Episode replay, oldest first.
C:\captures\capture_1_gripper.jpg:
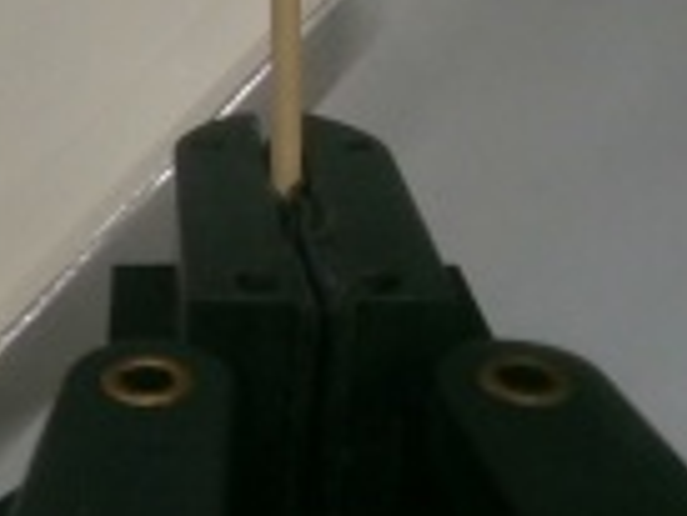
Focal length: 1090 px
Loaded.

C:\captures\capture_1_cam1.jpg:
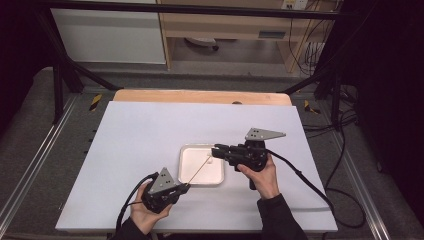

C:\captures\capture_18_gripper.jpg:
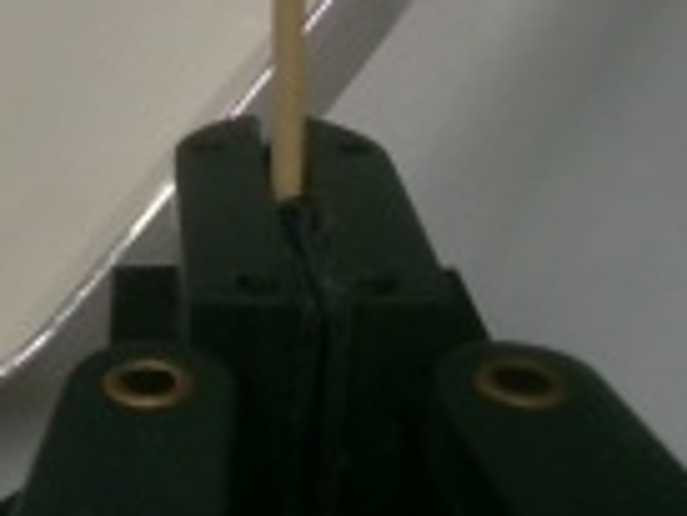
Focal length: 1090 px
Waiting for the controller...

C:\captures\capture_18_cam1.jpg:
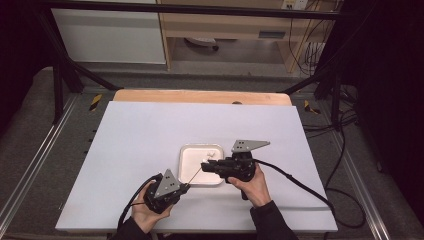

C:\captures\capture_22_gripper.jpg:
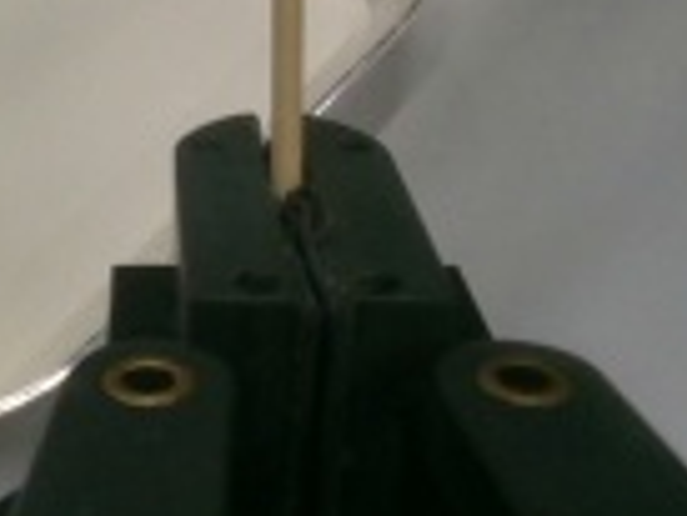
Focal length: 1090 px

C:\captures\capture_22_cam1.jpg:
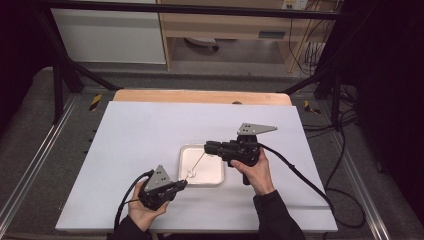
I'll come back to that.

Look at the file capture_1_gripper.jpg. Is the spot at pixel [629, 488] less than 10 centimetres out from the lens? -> yes
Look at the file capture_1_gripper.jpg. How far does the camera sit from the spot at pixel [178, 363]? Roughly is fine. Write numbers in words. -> seven centimetres
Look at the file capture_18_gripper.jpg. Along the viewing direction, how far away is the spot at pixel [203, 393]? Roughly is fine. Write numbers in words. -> seven centimetres
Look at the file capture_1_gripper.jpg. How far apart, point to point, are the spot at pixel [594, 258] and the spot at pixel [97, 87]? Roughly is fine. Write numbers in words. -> nine centimetres
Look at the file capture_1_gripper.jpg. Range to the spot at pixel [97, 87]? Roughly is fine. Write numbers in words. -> twenty centimetres
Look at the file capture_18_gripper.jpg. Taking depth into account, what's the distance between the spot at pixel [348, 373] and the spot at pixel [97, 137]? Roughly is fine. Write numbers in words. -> twelve centimetres
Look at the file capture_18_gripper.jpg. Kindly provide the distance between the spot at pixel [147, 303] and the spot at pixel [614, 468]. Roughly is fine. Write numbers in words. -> four centimetres
